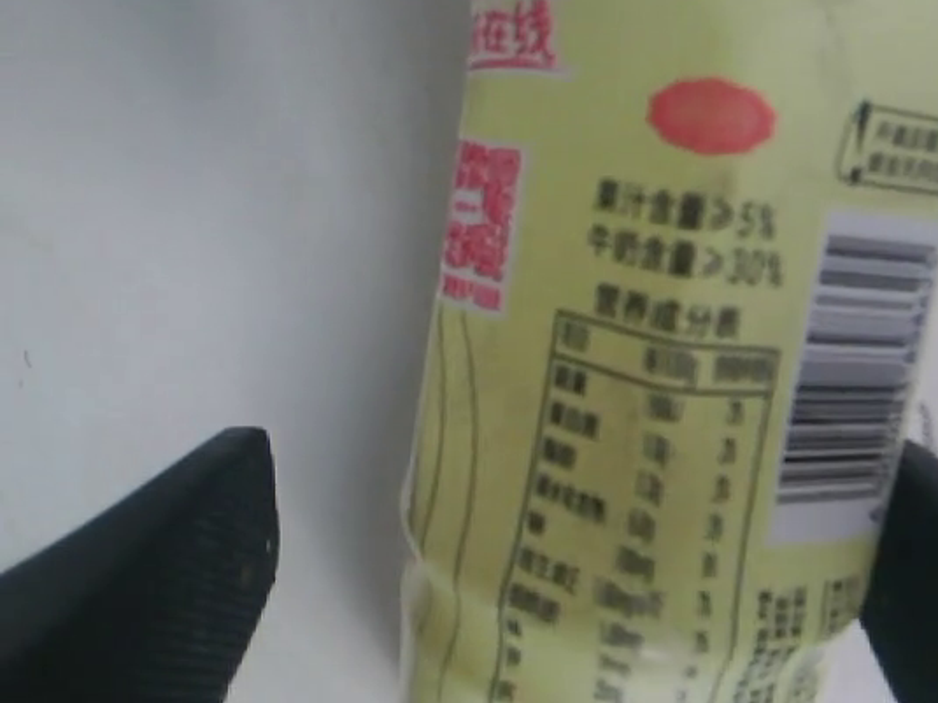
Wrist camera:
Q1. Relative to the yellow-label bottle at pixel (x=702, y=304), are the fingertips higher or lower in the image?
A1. Lower.

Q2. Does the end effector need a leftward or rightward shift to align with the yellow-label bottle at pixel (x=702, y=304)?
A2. Right.

